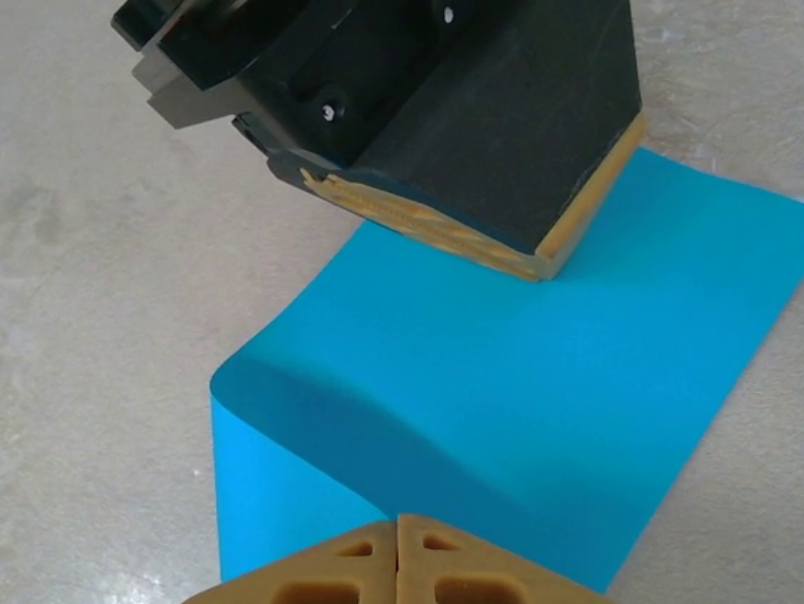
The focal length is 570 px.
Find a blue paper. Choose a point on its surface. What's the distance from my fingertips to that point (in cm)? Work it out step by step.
Where the fingertips would meet: at (400, 544), depth ≈ 9.4 cm
Blue paper: at (475, 398), depth ≈ 13.2 cm
Ahead = object depth - fingertip depth = 13.2 - 9.4 = 3.8 cm
Right of the fingertips ≈ 1.8 cm
Down from the fingertips ≈ -2.1 cm
Straight-line distance = √(ahead² + right² + down²) = √(3.8² + 1.8² + (-2.1)²) = 4.7 cm
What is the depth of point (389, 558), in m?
0.076
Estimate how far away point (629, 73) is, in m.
0.098
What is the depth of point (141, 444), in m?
0.149
